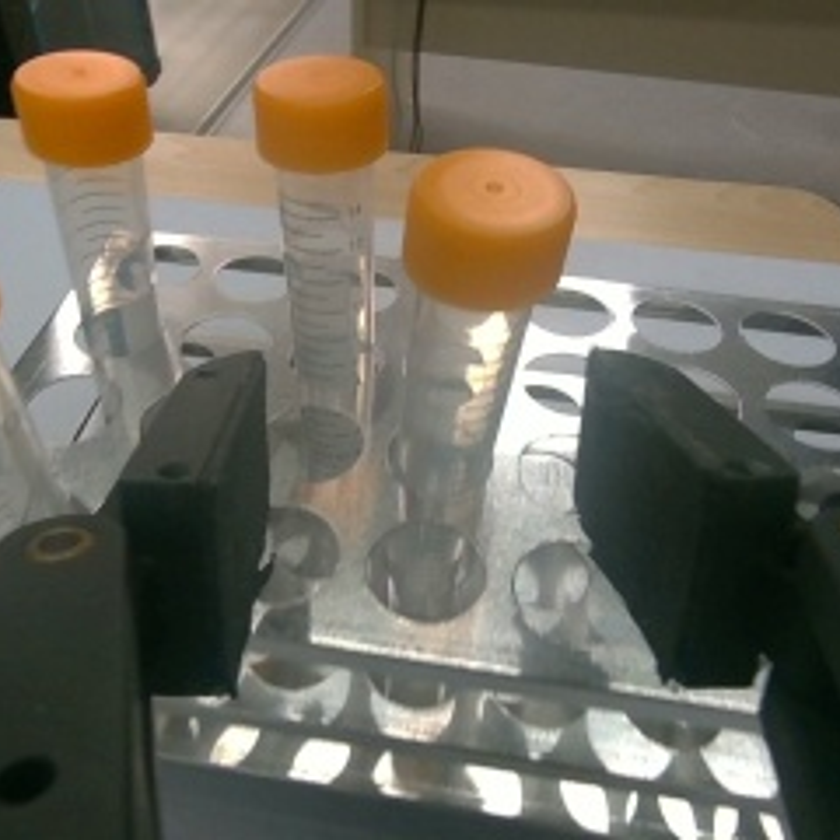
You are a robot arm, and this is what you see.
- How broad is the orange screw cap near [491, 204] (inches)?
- 0.8 inches
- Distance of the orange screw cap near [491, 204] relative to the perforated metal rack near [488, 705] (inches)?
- 2.6 inches
